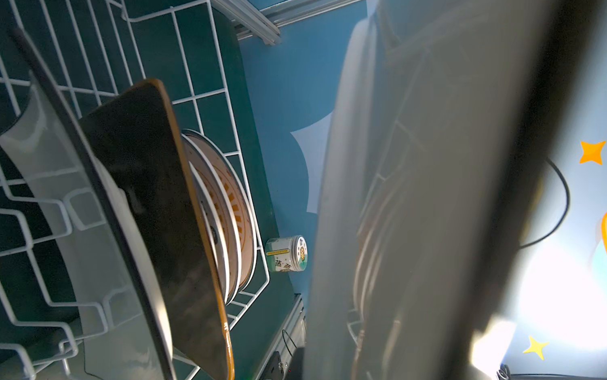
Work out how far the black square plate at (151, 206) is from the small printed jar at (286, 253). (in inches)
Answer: 18.7 inches
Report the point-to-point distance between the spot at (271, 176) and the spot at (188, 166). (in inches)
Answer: 24.8 inches
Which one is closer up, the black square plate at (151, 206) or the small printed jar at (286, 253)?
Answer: the black square plate
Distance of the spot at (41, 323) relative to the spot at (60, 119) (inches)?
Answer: 10.0 inches
